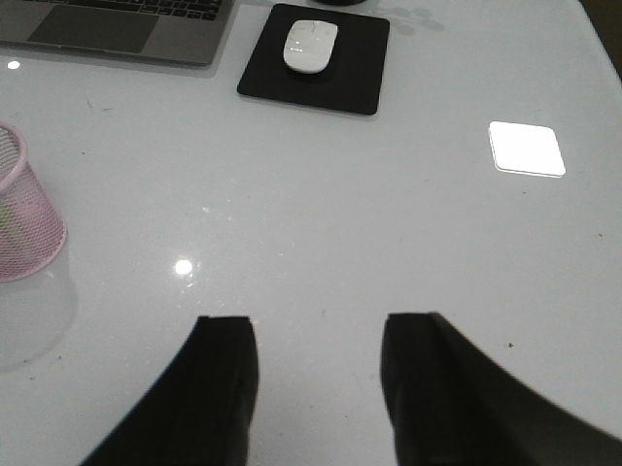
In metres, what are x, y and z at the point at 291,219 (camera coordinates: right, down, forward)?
(-0.016, -0.002, 0.445)

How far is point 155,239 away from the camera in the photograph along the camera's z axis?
0.423 m

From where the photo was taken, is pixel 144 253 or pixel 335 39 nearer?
pixel 144 253

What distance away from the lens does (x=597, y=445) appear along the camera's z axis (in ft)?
0.222

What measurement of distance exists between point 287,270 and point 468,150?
24.8cm

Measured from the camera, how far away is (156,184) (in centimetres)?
46.2

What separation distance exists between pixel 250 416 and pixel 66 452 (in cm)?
28.3

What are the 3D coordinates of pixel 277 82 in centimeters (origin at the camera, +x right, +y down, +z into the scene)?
(-3.6, -16.5, 56.5)

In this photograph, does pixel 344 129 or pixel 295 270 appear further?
pixel 344 129

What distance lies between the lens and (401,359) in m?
0.097

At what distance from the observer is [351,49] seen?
61.6 cm

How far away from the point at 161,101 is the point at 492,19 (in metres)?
0.474

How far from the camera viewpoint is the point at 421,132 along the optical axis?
0.530m

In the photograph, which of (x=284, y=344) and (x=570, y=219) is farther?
(x=570, y=219)

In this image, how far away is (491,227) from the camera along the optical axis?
454 mm

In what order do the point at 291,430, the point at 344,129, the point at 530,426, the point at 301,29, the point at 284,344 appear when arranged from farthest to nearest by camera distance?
1. the point at 301,29
2. the point at 344,129
3. the point at 284,344
4. the point at 291,430
5. the point at 530,426

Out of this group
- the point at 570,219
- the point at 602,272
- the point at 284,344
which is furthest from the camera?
the point at 570,219

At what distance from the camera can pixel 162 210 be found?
1.455ft

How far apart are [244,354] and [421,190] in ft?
1.320

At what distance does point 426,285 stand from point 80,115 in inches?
15.61

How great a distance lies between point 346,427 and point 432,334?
0.261m

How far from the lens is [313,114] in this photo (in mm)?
538

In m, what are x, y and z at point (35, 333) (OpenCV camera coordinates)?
(-0.207, 0.085, 0.366)
